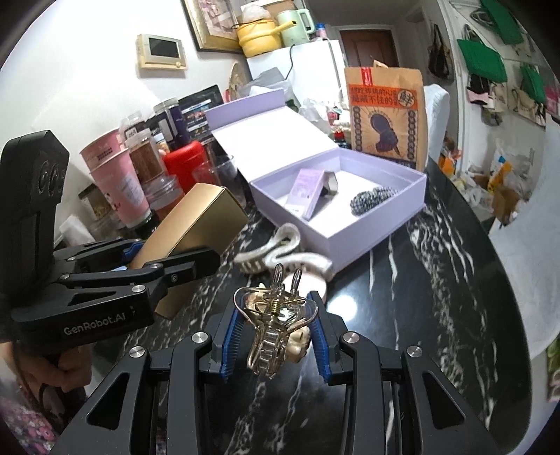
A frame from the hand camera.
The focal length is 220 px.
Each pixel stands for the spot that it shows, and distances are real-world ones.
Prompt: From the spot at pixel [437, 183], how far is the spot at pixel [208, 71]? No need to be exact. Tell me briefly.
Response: Close to 99 centimetres.

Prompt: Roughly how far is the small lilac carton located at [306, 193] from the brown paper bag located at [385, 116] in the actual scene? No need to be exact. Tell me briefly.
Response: About 22 centimetres.

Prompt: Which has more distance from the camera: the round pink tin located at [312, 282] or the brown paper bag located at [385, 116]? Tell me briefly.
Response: The more distant is the brown paper bag.

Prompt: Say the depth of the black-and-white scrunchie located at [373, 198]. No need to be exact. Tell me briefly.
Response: It's roughly 31 centimetres from the lens.

